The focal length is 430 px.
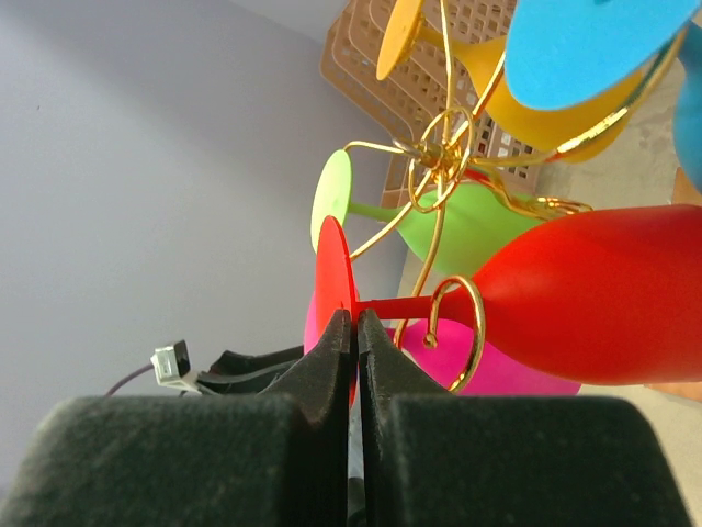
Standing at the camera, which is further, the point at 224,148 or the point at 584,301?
the point at 224,148

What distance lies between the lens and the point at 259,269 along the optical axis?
847mm

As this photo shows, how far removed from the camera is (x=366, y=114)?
89.5 centimetres

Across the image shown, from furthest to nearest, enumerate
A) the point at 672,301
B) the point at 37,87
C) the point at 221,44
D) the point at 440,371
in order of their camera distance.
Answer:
the point at 221,44 > the point at 37,87 > the point at 440,371 > the point at 672,301

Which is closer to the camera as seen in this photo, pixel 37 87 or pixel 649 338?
pixel 649 338

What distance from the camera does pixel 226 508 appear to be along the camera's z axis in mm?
30

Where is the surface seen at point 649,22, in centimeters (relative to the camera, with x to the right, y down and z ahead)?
(7.3, -6.2, 10.7)

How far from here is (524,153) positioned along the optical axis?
59.7 centimetres

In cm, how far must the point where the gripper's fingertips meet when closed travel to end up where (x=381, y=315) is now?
1.6

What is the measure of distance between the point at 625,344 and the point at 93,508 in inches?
6.38

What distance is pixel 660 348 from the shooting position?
14.6cm

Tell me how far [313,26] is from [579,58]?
0.792 meters

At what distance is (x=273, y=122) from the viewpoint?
82.9 centimetres

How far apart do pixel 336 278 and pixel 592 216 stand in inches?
4.02

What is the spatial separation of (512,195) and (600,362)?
0.145 meters

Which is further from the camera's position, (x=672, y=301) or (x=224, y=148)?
(x=224, y=148)

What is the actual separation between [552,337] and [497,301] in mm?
23

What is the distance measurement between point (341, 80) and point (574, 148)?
757mm

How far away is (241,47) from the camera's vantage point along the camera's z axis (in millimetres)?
794

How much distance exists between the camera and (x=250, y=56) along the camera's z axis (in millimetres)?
801

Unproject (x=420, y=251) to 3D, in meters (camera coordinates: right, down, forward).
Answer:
(0.048, -0.013, 0.331)

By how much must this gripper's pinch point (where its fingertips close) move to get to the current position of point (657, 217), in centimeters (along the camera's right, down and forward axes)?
(11.2, -3.5, 0.9)

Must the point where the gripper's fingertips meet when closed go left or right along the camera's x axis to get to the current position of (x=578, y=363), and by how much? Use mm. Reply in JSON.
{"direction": "right", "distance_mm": 81}

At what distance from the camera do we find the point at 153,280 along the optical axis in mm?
777

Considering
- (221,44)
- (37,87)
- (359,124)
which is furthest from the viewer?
(359,124)

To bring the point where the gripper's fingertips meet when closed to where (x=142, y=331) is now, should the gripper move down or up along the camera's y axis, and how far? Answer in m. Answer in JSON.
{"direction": "down", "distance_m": 0.096}

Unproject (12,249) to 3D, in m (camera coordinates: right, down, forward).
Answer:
(-0.566, -0.032, 0.696)
